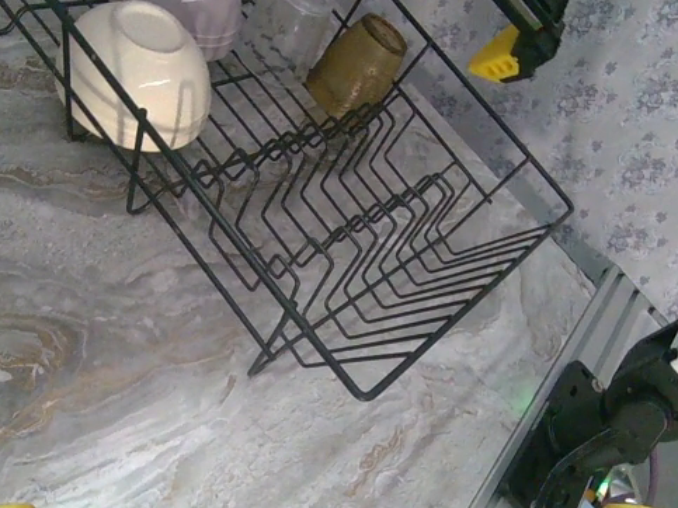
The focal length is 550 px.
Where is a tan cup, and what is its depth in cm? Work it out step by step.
Location: (354, 75)
Edge pixels: (321, 107), (397, 31)
Size in pixels = √((397 - 321)² + (107 - 31)²) = 107 px
Physical size ≈ 9.4 cm
Depth = focal length · physical size / size in pixels = 550 · 9.4 / 107 = 48.3 cm
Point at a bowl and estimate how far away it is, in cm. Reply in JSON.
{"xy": [136, 37], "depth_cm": 36.8}
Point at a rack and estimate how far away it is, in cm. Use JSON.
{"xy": [277, 177], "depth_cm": 50.0}
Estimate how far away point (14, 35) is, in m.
0.435
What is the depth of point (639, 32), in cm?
58.2
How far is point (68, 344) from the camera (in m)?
0.350
